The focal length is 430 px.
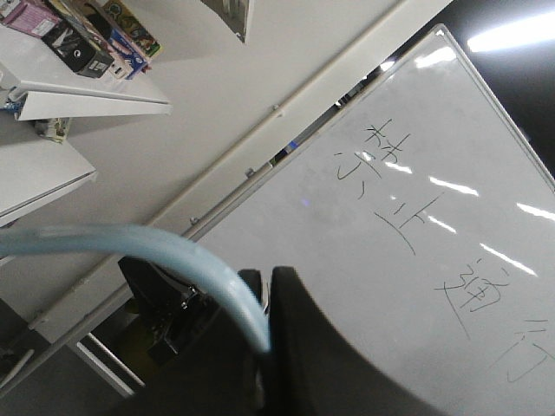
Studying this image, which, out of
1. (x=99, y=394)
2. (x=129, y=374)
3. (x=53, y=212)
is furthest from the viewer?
(x=99, y=394)

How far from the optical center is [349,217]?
3.567 feet

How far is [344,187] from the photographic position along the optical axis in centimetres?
107.7

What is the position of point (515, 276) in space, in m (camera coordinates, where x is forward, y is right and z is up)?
(1.103, 0.613, -0.218)

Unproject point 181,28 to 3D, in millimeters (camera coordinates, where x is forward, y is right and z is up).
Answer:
(1222, -264, 464)

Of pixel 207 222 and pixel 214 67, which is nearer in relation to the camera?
pixel 207 222

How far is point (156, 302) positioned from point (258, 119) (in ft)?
3.08

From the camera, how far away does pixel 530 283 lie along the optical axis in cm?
110.4

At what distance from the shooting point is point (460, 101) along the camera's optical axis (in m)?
1.05

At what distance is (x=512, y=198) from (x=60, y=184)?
1.08 metres

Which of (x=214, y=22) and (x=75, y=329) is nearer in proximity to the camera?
(x=75, y=329)

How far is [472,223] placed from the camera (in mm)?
1090

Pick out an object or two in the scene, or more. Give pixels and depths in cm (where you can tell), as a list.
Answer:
- whiteboard [390,260]: 110.2 cm
- bright light strip [511,35]

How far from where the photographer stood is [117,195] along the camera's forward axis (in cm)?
131.1

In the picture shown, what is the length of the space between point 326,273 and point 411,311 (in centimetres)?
24.2

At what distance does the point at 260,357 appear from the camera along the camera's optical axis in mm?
85

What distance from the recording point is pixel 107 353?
1.17m

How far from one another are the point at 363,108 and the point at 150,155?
0.65m
